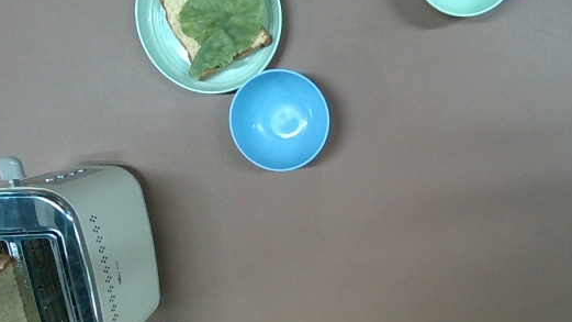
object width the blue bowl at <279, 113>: 5.3 inches
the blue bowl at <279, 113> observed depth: 23.9 inches
